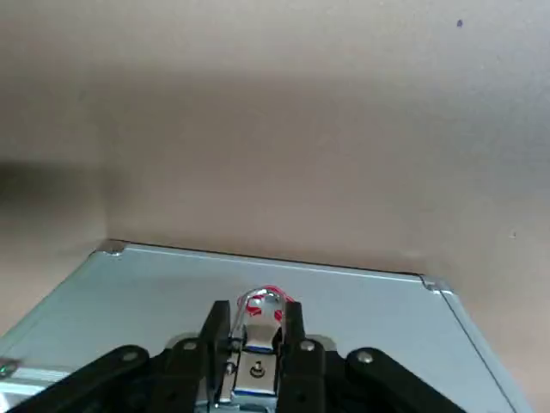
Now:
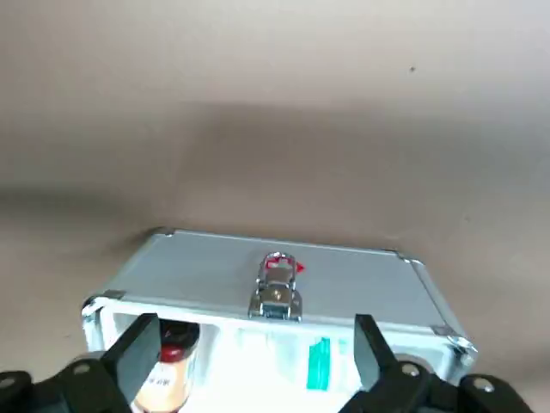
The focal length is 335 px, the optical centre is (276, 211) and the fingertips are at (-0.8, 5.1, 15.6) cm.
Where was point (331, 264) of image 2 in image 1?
[334, 298]
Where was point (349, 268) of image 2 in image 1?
[359, 303]
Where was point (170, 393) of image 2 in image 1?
out of view
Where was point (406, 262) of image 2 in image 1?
[436, 294]
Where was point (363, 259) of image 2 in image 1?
[379, 288]
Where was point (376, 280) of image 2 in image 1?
[400, 325]
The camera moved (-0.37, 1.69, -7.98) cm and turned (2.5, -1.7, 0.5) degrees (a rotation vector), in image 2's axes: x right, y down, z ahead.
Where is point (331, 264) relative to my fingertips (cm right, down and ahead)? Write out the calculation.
Same point in image 1: (334, 298)
Lens distortion: small
With the camera's turn undone = (334, 298) rotated by (-2.5, 1.7, -0.5) degrees = (346, 314)
Disparity in y = 314 - 264 = 50 px
Pixels from centre = 314 - 211 = 103 px
Depth = (focal length * move down - pixels from centre * move ahead) / disparity = (335 * 1.69 - 103 * (-7.98)) / 50 = (566.15 - (-821.94)) / 50 = 1388.09 / 50 = 27.8 cm
Right of the camera = (x - centre x) * depth / focal length = (331 - 276) * 27.8 / 335 = 4.6 cm
Down from the camera = (y - centre y) * depth / focal length = (264 - 211) * 27.8 / 335 = 4.4 cm
From the fingertips = (right, down, depth) - fingertips = (4.6, 4.4, 27.8) - (-0.8, 5.1, 15.6) = (5.4, -0.7, 12.2) cm
Between the fingers? no
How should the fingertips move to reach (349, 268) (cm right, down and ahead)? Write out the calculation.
Same point in image 1: (359, 303)
Lens distortion: small
With the camera's turn undone = (359, 303) rotated by (-2.5, 1.7, -0.5) degrees = (372, 319)
Disparity in y = 319 - 268 = 51 px
Pixels from centre = 319 - 211 = 108 px
Depth = (focal length * move down - pixels from centre * move ahead) / disparity = (335 * 1.69 - 108 * (-7.98)) / 51 = (566.15 - (-861.84)) / 51 = 1427.99 / 51 = 28.0 cm
Right of the camera = (x - centre x) * depth / focal length = (349 - 276) * 28.0 / 335 = 6.1 cm
Down from the camera = (y - centre y) * depth / focal length = (268 - 211) * 28.0 / 335 = 4.8 cm
From the fingertips = (right, down, depth) - fingertips = (6.1, 4.8, 28.0) - (-0.8, 5.1, 15.6) = (6.9, -0.3, 12.4) cm
Between the fingers? no
